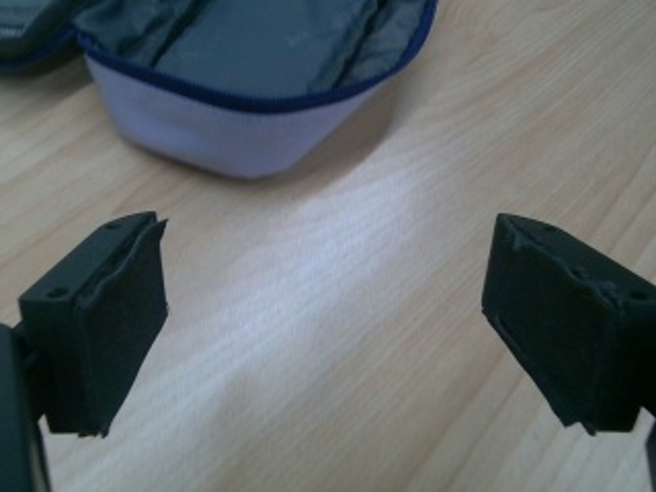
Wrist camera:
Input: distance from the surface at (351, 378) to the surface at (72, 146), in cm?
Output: approx 16.5 cm
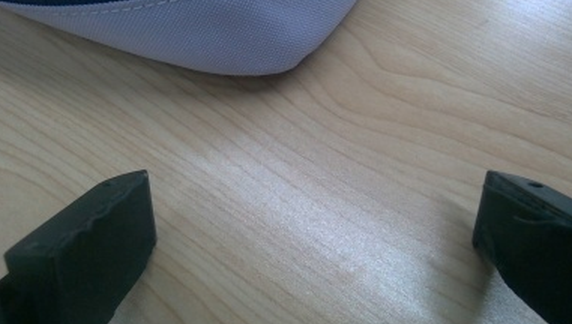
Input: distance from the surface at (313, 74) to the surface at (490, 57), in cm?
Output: approx 7.1 cm
